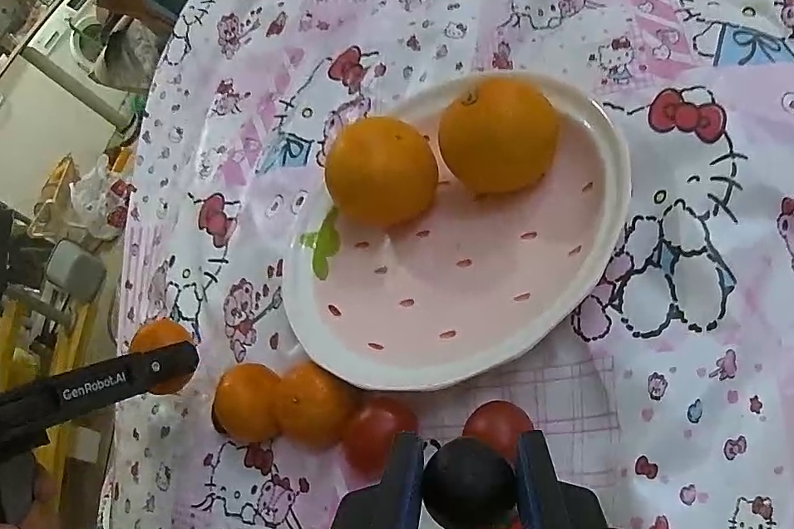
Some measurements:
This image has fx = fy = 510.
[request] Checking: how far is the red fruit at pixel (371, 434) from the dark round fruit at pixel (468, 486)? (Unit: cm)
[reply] 12.4 cm
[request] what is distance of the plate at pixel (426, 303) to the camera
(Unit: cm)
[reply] 26.7 cm
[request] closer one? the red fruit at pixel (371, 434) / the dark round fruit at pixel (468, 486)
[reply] the dark round fruit
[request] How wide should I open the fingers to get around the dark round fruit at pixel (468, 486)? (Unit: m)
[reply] 0.023 m
